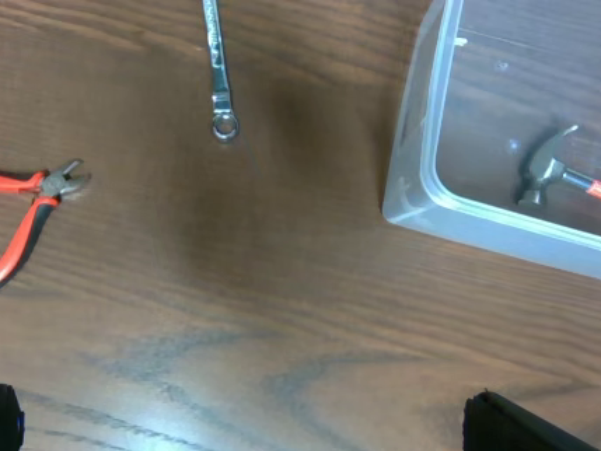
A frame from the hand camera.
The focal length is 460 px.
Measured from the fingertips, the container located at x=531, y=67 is 36.7 centimetres away.
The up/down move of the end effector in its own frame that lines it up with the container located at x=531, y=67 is 4.8 centimetres up.
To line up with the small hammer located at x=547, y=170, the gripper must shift right.
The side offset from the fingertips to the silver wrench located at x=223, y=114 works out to 1.4 centimetres to the left.
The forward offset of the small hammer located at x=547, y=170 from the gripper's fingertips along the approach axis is 23.6 centimetres.
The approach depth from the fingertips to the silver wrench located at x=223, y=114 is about 25.7 centimetres.
